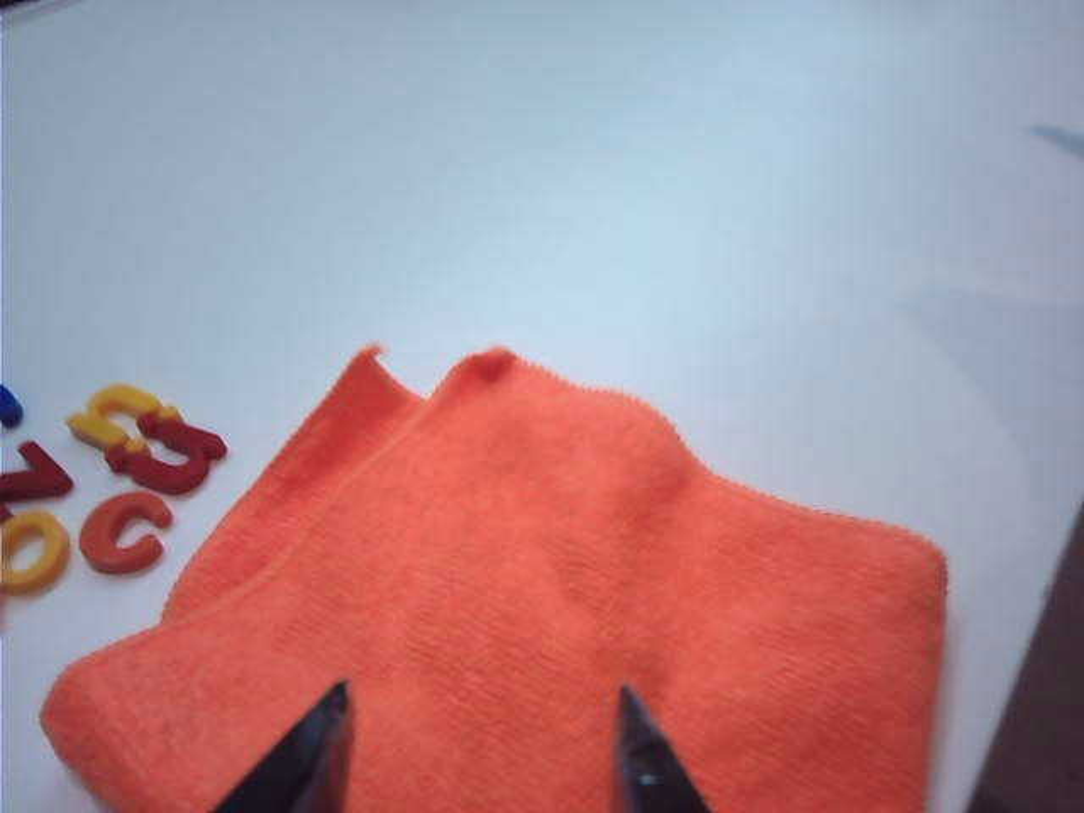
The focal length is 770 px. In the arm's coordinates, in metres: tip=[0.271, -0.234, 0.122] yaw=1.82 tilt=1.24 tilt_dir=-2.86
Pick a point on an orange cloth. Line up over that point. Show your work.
Orange cloth: at (529, 551)
Going straight down, the gripper lands: below the image
Error right in the image: about -0.003 m
Error up in the image: about 0.070 m
Image right, in the arm's axes = (cos(yaw), sin(yaw)) = (cos(1.82), sin(1.82)) = (-0.247, 0.969)
Image up, in the arm's axes = (-sin(yaw), cos(yaw)) = (-0.969, -0.247)
Move = error right * image right + error up * image up = -0.003 * (-0.247, 0.969) + 0.070 * (-0.969, -0.247) = (-0.067, -0.020) m
Goal = tip + move = (0.271, -0.234) + (-0.067, -0.020) = (0.204, -0.254) m
Distance to move = sqrt((-0.067)^2 + (-0.020)^2) = 0.070 m
Lined up before the move (within 0.02 m)? 0.070 >= 0.02, so no
